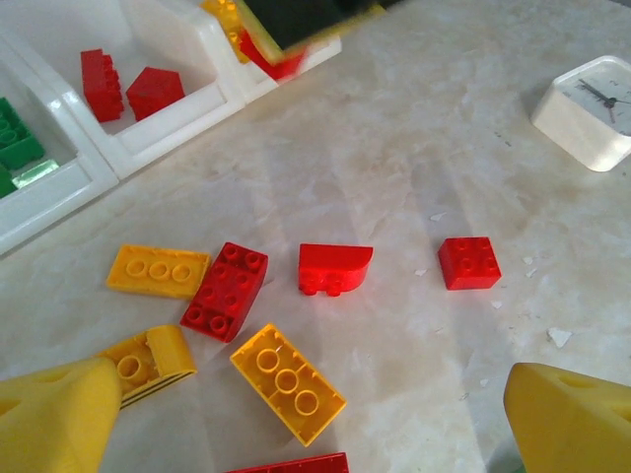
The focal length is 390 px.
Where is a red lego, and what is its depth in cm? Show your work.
Pixel: (220, 305)
Edge pixels: (205, 333), (247, 250)
Apparent span = √((247 − 205)² + (333 − 250)²) = 93 px
Physical span ≈ 6.1 cm
Depth = focal length × physical span / apparent span = 390 × 6.1 / 93 = 25.6 cm
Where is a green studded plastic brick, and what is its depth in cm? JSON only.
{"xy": [21, 148], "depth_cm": 30.6}
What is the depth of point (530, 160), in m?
0.337
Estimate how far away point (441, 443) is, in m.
0.219
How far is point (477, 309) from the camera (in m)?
0.263
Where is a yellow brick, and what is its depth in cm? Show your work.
Pixel: (286, 379)
Edge pixels: (247, 341), (327, 425)
Apparent span = √((327 − 247)² + (425 − 341)²) = 116 px
Physical span ≈ 6.4 cm
Depth = focal length × physical span / apparent span = 390 × 6.4 / 116 = 21.5 cm
